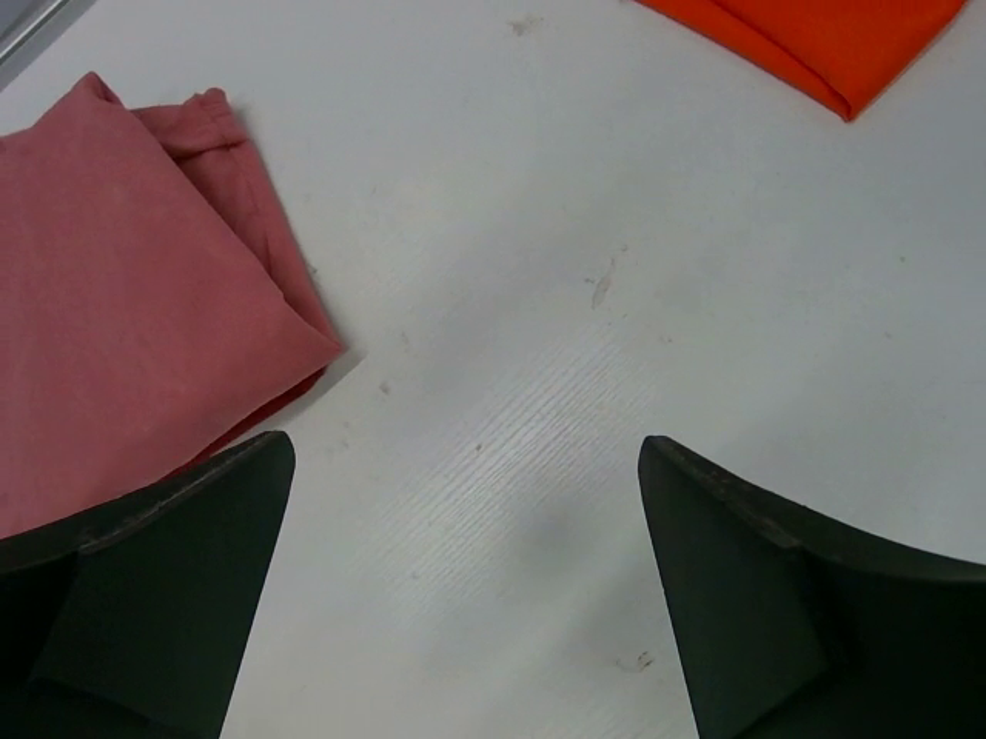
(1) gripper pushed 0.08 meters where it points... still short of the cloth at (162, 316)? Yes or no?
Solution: yes
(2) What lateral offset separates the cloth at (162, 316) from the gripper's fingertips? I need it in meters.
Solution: left 0.159 meters
